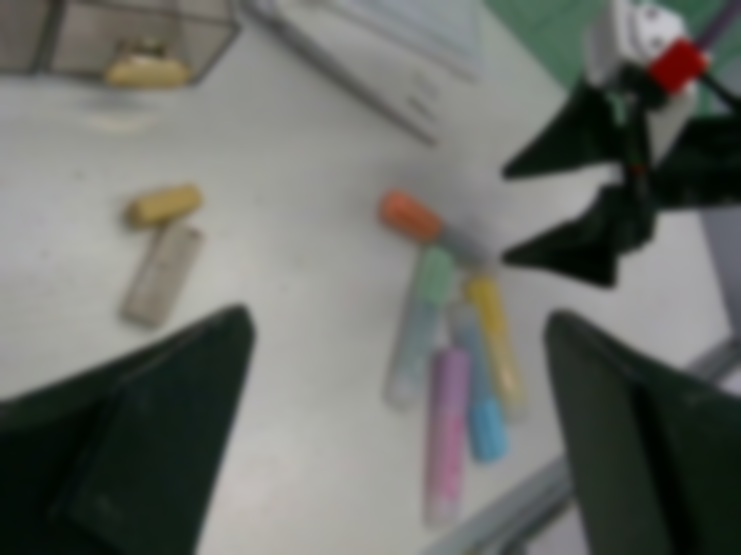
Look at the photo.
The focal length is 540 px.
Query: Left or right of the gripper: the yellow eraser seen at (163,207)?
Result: Left.
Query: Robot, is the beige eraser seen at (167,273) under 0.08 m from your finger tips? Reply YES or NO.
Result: NO.
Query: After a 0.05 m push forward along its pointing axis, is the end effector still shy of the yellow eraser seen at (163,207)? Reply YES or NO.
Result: YES.
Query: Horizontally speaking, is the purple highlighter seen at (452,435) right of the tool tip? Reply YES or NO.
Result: YES.
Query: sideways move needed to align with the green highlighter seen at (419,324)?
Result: Looks like 0.007 m right.
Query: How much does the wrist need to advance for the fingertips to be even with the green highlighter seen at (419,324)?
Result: Something like 0.121 m.
